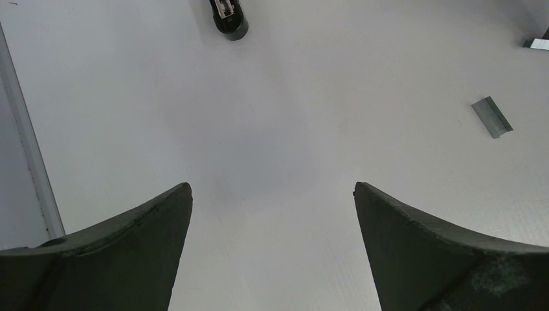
Estimate depth: pixel column 235, row 87. Around 27.5cm.
In the actual world, pixel column 395, row 156 is how far from pixel column 33, row 189? Around 37.2cm.
Kindly provide the distance between pixel column 2, row 92 and pixel column 15, row 238. Around 16.4cm.
